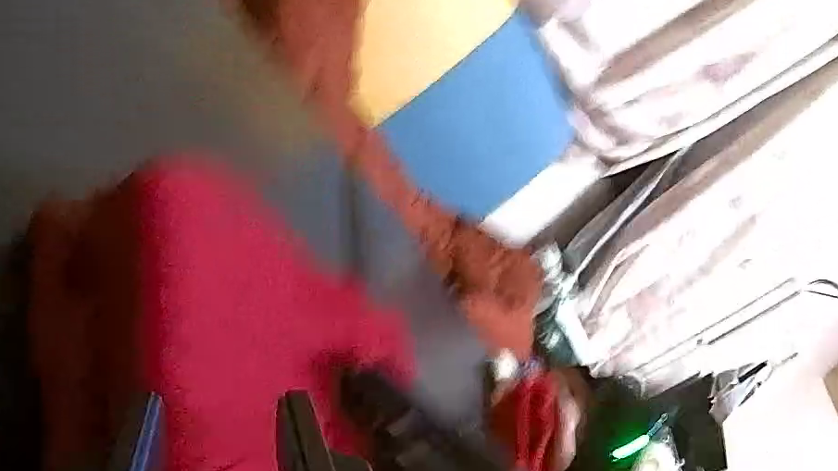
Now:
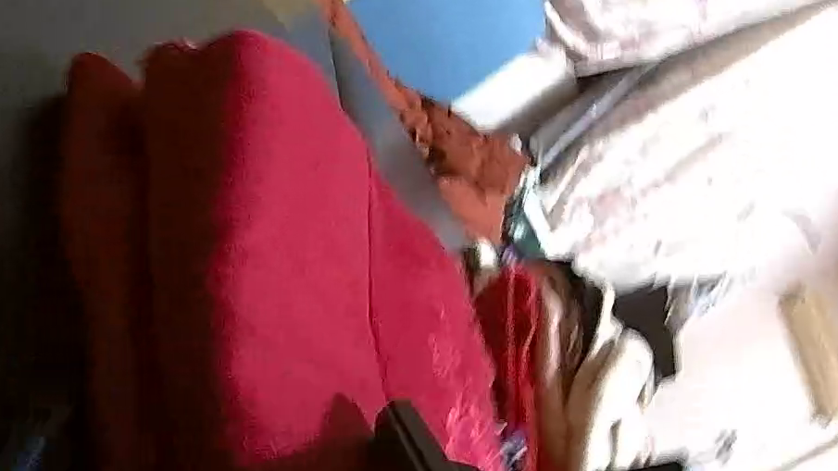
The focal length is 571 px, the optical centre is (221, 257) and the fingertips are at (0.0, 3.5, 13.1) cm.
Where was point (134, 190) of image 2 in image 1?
[90, 316]
